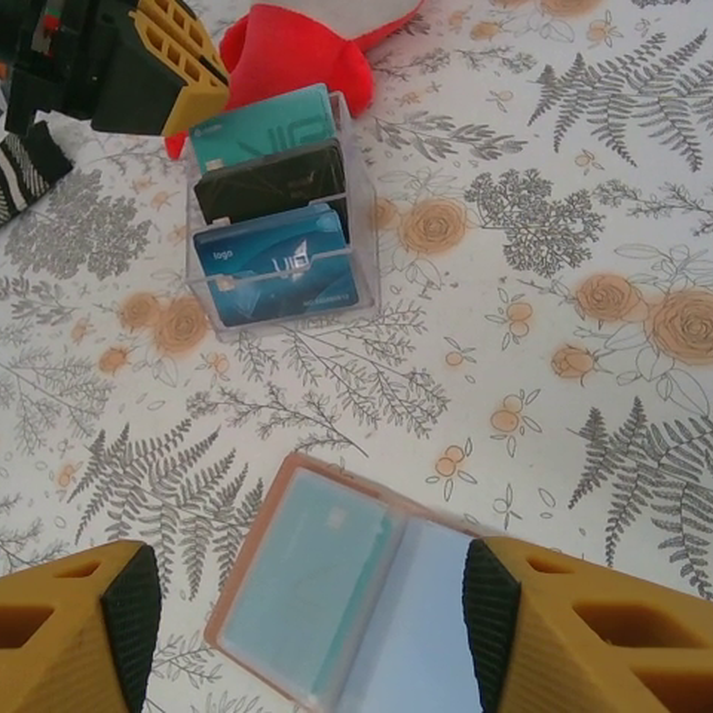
After a 6 cm push forward along its pointing axis, is the end effector still shy of the greenish card at (294,580)?
yes
Compute the x-y correction (end-effector frame, no approach) needed to point the gripper at the greenish card at (294,580). (in centimetres)
left by 0.8 cm / down by 15.2 cm
